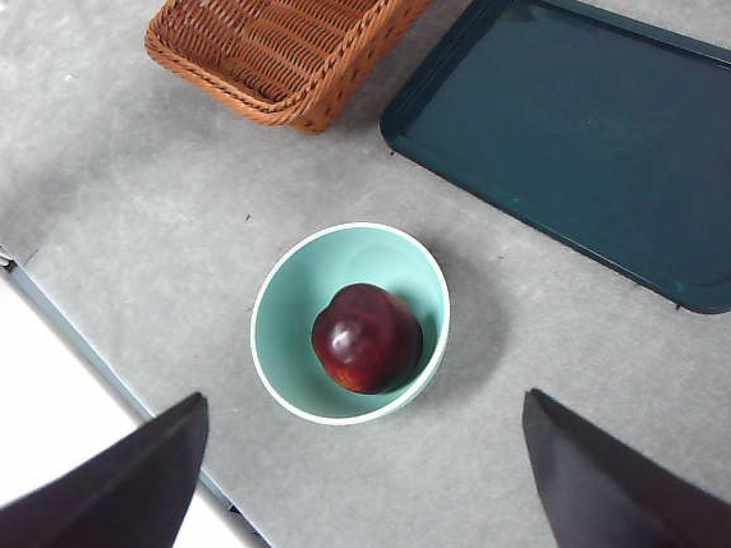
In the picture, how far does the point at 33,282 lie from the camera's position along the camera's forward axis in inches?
19.85

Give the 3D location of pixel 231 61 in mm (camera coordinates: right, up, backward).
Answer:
(-118, 188, -510)

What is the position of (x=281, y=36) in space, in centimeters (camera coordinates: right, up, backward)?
(-7.3, 20.7, -50.2)

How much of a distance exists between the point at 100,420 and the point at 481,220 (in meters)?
0.309

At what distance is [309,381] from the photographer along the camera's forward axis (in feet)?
1.196

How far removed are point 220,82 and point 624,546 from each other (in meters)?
0.412

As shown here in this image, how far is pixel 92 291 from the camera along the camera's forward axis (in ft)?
1.546

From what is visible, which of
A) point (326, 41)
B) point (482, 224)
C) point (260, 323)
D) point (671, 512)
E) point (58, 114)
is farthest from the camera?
point (58, 114)

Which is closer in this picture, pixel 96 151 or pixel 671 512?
pixel 671 512

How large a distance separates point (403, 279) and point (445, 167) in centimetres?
9.1

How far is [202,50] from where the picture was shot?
0.503 metres

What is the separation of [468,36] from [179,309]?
305 mm

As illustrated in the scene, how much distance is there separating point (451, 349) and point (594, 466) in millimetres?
272

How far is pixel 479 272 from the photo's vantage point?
374mm

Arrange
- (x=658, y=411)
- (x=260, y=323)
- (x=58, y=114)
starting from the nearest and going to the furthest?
(x=658, y=411), (x=260, y=323), (x=58, y=114)

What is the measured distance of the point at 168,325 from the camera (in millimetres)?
436

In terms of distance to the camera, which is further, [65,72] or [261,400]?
[65,72]

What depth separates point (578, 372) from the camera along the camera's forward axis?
33.1 centimetres

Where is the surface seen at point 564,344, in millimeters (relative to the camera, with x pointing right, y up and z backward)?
(117, -41, -339)

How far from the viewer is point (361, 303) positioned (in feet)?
1.074

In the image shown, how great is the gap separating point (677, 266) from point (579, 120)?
0.388 ft

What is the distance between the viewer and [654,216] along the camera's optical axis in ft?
1.137

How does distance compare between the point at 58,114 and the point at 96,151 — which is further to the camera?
the point at 58,114
